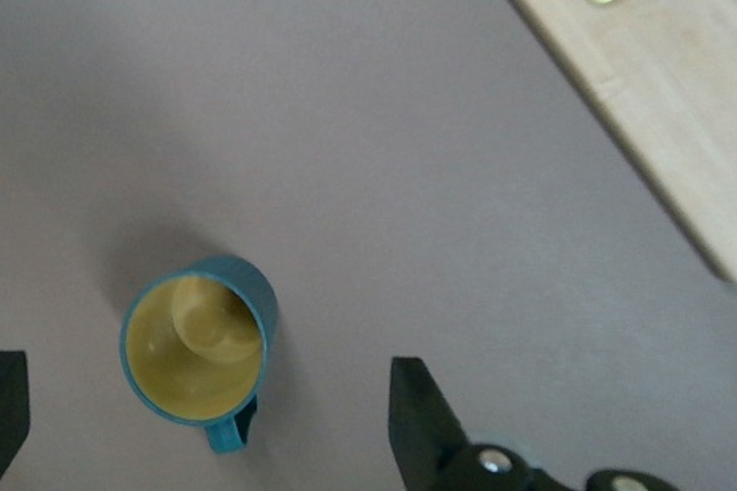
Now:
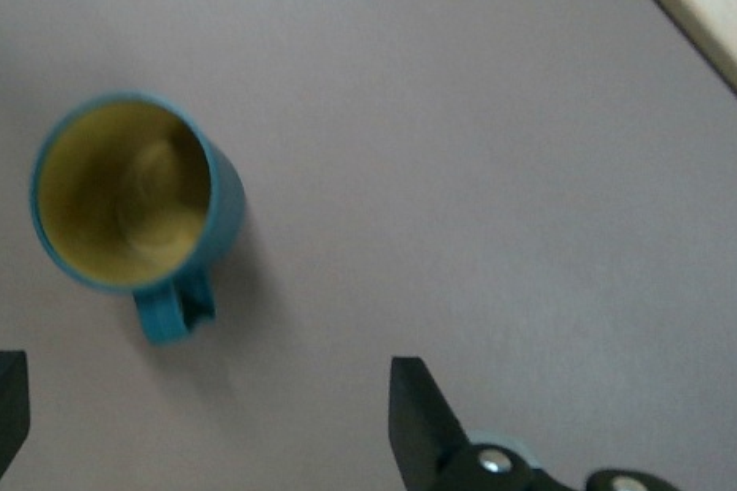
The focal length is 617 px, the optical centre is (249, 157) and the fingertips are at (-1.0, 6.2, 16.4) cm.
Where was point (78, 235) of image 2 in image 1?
[159, 379]
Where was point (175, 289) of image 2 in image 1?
[234, 418]
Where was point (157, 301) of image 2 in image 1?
[221, 427]
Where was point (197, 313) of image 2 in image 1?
[246, 418]
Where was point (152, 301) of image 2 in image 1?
[218, 428]
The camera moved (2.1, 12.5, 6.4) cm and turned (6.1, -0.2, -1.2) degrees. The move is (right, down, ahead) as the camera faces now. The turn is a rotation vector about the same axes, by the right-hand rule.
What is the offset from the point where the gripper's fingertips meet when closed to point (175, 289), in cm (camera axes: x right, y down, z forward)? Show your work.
In image 1: (234, 418)
Lens distortion: small
Corrected for the turn = (234, 418) rotated by (-6.1, 0.2, 1.2) degrees = (229, 499)
Parallax in y = 499 - 289 = 210 px
Pixels from centre = 499 - 157 = 342 px
Depth = (focal length · move down - pixels from centre · move ahead) / parallax = (617 · 12.5 - 342 · 6.4) / 210 = (7712.5 - 2188.8) / 210 = 5523.7 / 210 = 26.3 cm
Right of the camera = (x - centre x) · depth / focal length = (175 - 249) · 26.3 / 617 = -3.2 cm
Down from the camera = (y - centre y) · depth / focal length = (289 - 157) · 26.3 / 617 = 5.6 cm
Offset = (right, down, depth) - fingertips = (-3.2, 5.6, 26.3) - (-1.0, 6.2, 16.4) = (-2.2, -0.6, 9.9) cm
Between the fingers? no
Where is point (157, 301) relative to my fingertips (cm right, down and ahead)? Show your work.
In image 1: (221, 427)
Lens distortion: small
Corrected for the turn = (221, 427) rotated by (-6.1, 0.2, 1.2) degrees = (215, 509)
Parallax in y = 509 - 301 = 208 px
Pixels from centre = 509 - 157 = 352 px
Depth = (focal length · move down - pixels from centre · move ahead) / parallax = (617 · 12.5 - 352 · 6.4) / 208 = (7712.5 - 2252.8) / 208 = 5459.7 / 208 = 26.2 cm
Right of the camera = (x - centre x) · depth / focal length = (157 - 249) · 26.2 / 617 = -3.9 cm
Down from the camera = (y - centre y) · depth / focal length = (301 - 157) · 26.2 / 617 = 6.1 cm
Offset = (right, down, depth) - fingertips = (-3.9, 6.1, 26.2) - (-1.0, 6.2, 16.4) = (-2.9, -0.1, 9.8) cm
Between the fingers? no
